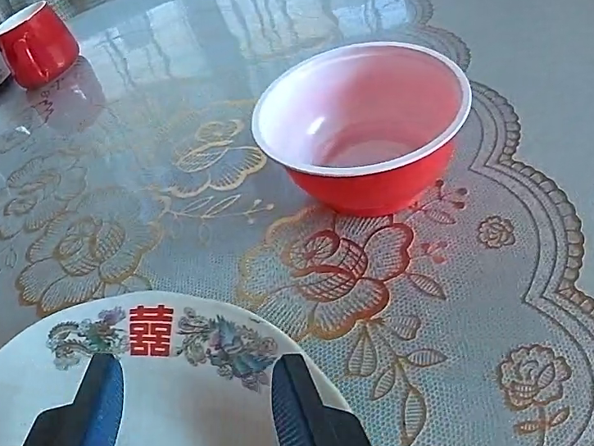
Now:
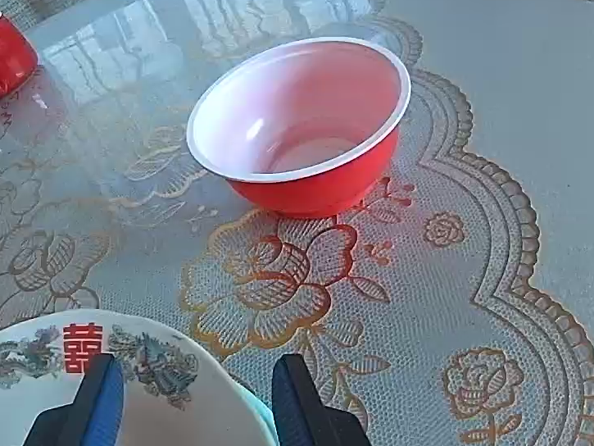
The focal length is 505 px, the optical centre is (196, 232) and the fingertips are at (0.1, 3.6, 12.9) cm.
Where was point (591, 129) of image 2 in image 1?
out of view
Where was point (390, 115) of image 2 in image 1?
[452, 119]
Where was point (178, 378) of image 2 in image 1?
[254, 361]
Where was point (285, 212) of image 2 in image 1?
[343, 209]
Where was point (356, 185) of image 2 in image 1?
[415, 186]
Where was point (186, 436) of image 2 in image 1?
[260, 418]
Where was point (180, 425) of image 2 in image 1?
[252, 409]
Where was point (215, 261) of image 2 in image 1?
[272, 253]
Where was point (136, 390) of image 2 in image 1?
[205, 374]
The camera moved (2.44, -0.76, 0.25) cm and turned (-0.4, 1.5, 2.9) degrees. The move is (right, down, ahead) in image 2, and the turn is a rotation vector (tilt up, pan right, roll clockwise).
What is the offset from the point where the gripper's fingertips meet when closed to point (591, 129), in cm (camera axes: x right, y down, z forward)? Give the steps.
Match in image 1: out of view, so can't triangulate
Estimated depth: about 21.4 cm
Right of the camera: about 22.1 cm
Down from the camera: about -5.7 cm
Offset = (right, down, depth) - fingertips = (22.1, -5.7, 21.4) - (0.1, 3.6, 12.9) = (22.0, -9.3, 8.5) cm
Is that point where the fingertips would close? no
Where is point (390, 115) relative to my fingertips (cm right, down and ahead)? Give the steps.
Match in image 1: (452, 119)
Lens distortion: too large to triangulate
Estimated depth: about 23.0 cm
Right of the camera: about 9.5 cm
Down from the camera: about -5.8 cm
Offset = (right, down, depth) - fingertips = (9.5, -5.8, 23.0) - (0.1, 3.6, 12.9) = (9.4, -9.4, 10.1) cm
Is that point where the fingertips would close? no
